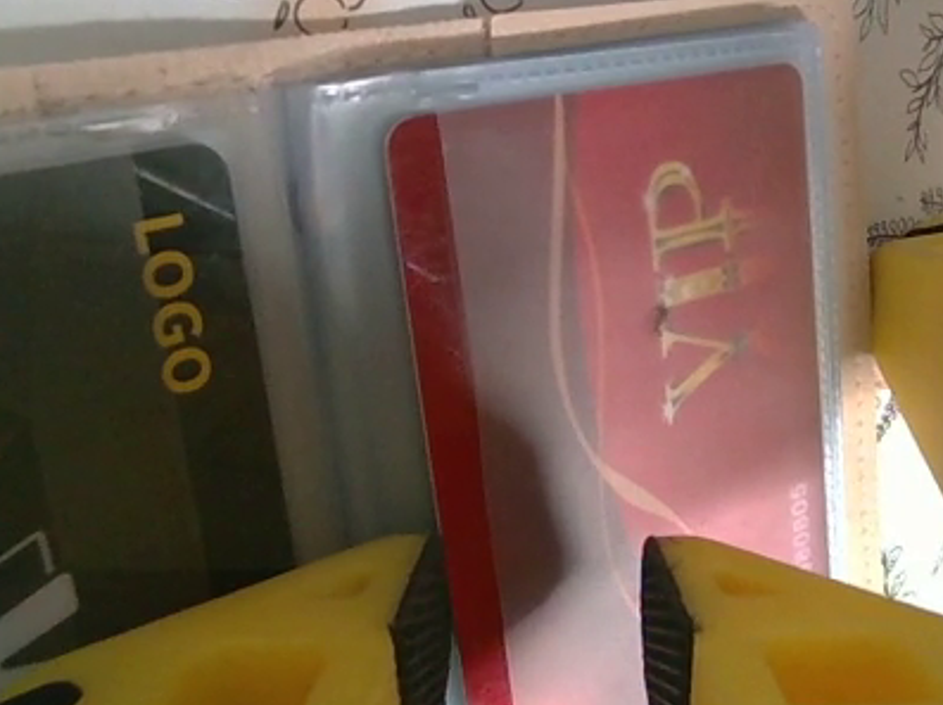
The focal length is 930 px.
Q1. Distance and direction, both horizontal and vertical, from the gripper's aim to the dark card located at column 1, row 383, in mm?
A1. 40 left, then 33 up

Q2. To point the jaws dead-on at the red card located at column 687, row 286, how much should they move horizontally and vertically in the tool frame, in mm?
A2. 16 right, then 21 up

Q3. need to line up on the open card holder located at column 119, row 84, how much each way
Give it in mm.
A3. 36 left, then 50 up

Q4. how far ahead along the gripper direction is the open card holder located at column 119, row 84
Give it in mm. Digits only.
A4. 7

